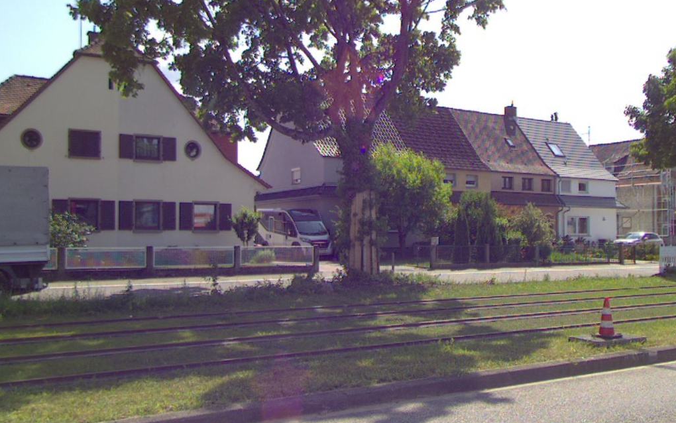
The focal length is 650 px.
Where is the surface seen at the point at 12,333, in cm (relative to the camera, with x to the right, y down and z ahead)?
(-463, 167, 931)

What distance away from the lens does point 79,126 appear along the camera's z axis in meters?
27.0

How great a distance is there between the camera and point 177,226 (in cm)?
2910

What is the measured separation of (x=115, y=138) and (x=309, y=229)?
36.3 feet

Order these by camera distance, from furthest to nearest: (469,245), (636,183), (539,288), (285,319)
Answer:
(636,183), (469,245), (539,288), (285,319)

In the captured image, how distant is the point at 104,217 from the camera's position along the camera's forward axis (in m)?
27.5

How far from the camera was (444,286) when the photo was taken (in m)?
16.5

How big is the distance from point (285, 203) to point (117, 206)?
11727mm

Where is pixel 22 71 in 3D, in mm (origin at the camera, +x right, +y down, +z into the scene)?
(-14339, -6092, 29832)

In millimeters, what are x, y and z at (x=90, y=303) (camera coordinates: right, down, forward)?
(-4634, 1653, 12256)

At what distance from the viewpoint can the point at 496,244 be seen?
30.9 m

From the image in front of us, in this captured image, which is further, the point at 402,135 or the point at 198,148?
the point at 402,135

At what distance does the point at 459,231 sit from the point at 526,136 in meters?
22.4

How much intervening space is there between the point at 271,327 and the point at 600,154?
56.2 m

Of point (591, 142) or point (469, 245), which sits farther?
point (591, 142)

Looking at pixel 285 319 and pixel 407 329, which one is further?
pixel 285 319

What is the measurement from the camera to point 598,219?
4965 cm

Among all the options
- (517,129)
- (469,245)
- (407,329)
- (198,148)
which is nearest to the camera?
(407,329)

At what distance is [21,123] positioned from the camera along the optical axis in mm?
26062

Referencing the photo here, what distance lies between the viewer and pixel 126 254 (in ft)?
87.3

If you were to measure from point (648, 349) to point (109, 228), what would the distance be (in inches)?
935

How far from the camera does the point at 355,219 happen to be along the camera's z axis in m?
17.9

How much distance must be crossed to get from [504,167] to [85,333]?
127 ft
